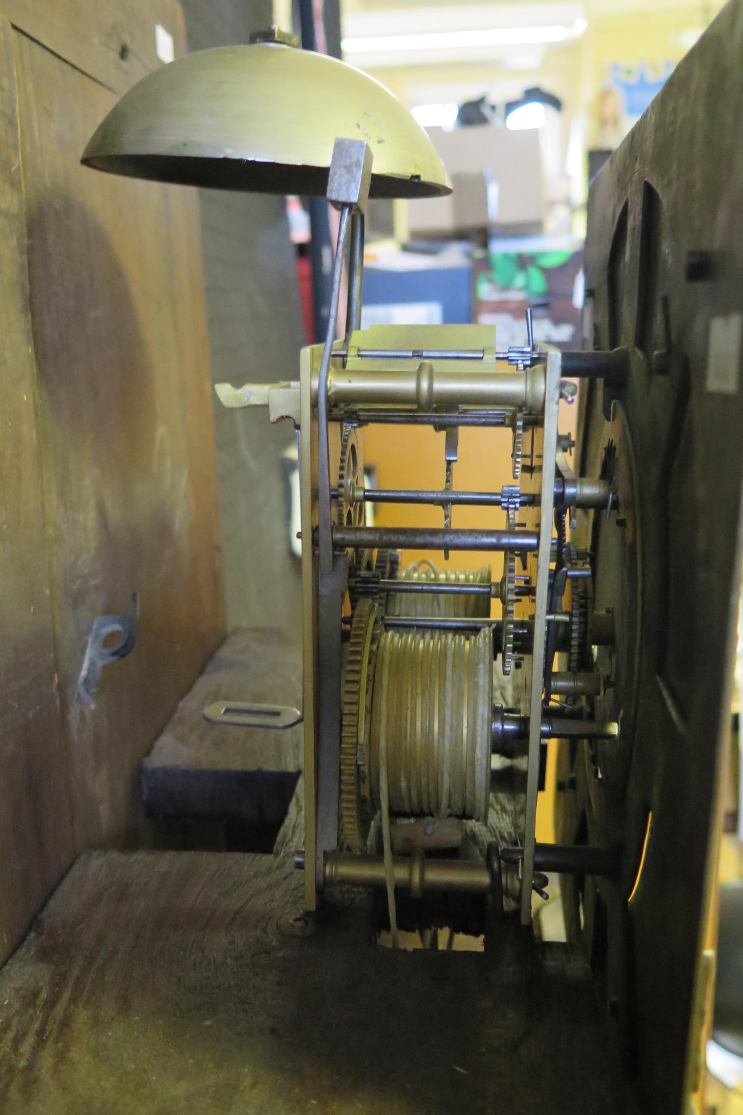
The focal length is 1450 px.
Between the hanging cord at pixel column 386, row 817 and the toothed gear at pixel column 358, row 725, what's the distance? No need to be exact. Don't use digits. Three centimetres
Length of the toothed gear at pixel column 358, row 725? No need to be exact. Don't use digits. Nine centimetres
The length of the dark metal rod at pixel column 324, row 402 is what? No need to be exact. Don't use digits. Thirteen centimetres
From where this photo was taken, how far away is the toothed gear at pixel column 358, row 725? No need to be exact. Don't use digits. Fifty-one centimetres
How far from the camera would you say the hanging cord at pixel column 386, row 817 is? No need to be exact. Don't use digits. Fifty-one centimetres
